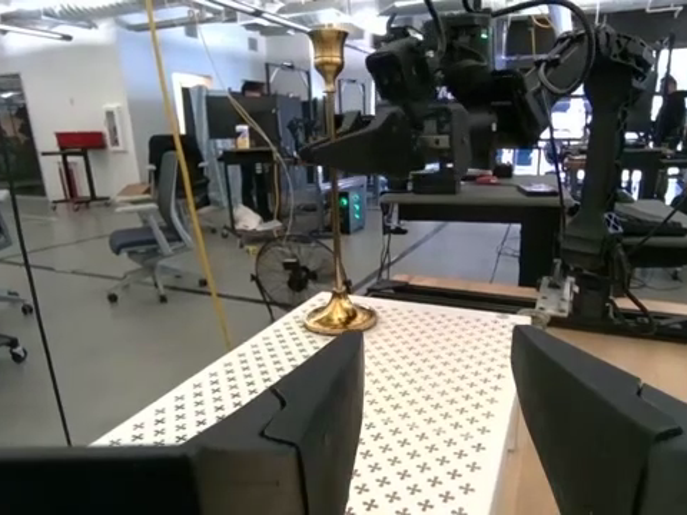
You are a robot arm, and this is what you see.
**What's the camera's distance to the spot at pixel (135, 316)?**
~307.2cm

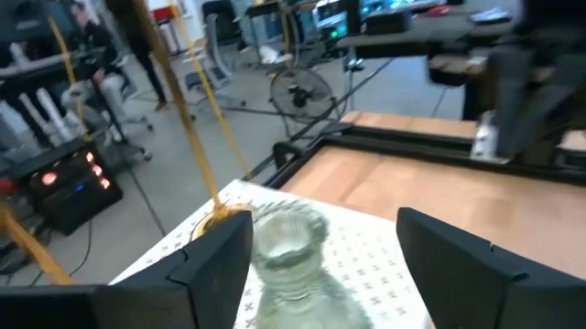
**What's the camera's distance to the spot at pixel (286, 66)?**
~420.9cm

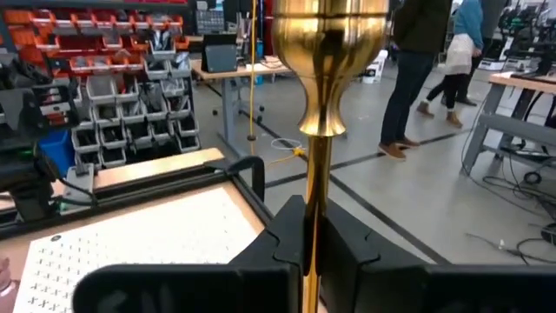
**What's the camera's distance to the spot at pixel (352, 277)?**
~6.1cm

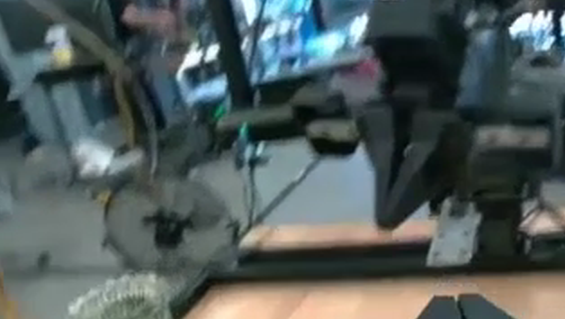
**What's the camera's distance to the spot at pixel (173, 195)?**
~261.4cm

